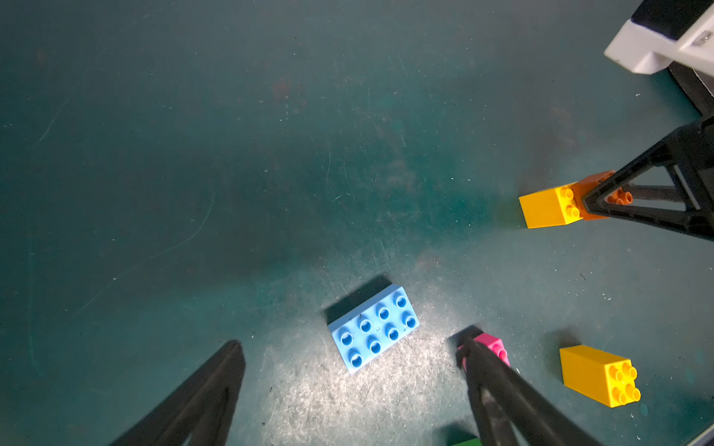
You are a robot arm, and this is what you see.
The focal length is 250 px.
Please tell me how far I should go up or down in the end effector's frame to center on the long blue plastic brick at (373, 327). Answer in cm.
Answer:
down by 5.9 cm
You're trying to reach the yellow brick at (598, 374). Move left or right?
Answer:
right
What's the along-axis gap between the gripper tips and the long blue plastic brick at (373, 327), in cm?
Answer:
6.4 cm
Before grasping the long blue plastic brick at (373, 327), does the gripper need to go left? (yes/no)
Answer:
no
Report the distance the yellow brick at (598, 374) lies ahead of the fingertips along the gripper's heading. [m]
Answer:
0.071 m
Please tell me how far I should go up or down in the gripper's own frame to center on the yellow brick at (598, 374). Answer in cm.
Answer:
down by 12.0 cm
